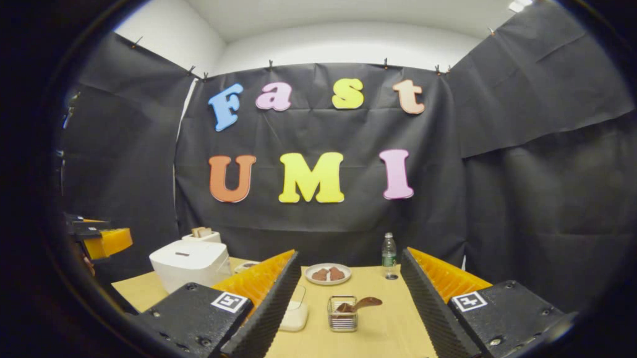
Operator: Camera-to-spot at <421, 36> range?
Robot: ~132.3 cm
Operator: If you stretched a string from the spot at <200, 255> straight to the spot at <453, 114>, how long would it be?
Robot: ~155.7 cm
Operator: Give me the depth of the spot at <308, 145>.
Robot: ~112.0 cm
Operator: For the log: distance between the spot at <421, 36> and the spot at <308, 145>?
Robot: ~183.5 cm
Operator: The spot at <462, 106> farther than the spot at <200, 255> by?
Robot: ~41.7 cm
Operator: Can you tell how far the spot at <453, 114> is from the camera?
Robot: ~100.8 cm
